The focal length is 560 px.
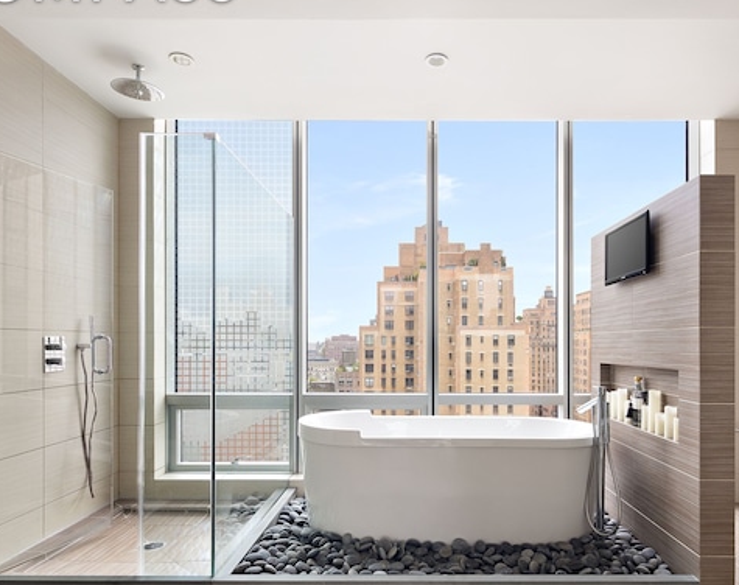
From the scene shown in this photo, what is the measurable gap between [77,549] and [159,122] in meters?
2.79

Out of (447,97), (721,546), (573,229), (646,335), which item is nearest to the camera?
(721,546)

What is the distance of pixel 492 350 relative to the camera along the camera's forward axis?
408cm

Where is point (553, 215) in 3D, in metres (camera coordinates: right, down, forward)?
(1.36, -0.57, 4.12)

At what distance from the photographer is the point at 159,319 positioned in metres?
2.38

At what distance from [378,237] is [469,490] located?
204 cm

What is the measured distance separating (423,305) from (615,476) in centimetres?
173

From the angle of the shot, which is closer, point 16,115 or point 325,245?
point 16,115

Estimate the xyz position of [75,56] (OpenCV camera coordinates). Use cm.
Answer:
(-154, -123, 312)

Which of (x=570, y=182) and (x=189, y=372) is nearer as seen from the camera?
(x=189, y=372)

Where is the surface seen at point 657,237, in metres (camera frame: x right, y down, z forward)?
(1.42, -0.27, 2.71)

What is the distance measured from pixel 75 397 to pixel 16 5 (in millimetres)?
1747

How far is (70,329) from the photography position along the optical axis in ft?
9.57

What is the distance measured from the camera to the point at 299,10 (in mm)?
2395

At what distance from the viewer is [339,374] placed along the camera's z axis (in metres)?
4.13

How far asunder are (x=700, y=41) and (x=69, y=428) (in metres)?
3.71

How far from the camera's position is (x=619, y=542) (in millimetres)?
2806

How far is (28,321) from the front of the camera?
277cm

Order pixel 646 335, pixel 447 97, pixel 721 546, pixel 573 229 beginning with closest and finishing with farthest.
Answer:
1. pixel 721 546
2. pixel 646 335
3. pixel 447 97
4. pixel 573 229

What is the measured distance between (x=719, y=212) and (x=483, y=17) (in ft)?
4.24

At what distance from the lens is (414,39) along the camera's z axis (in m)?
2.81

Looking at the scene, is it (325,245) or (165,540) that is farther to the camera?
(325,245)

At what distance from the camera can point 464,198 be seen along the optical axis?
4.14m
